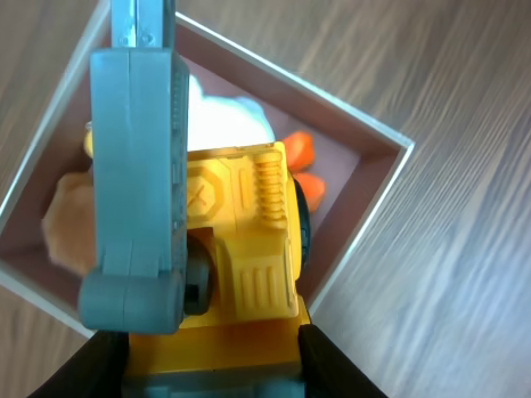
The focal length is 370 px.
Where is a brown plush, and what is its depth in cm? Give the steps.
Pixel: (70, 214)
Endpoints: (66, 175), (70, 270)
Span in pixels = sqrt((70 - 66)^2 + (270 - 175)^2) = 95 px
Real span: about 6.1 cm
Depth = focal length * real span / span in pixels = 370 * 6.1 / 95 = 23.8 cm
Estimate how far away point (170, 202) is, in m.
0.065
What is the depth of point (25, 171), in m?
0.224
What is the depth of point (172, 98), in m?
0.064
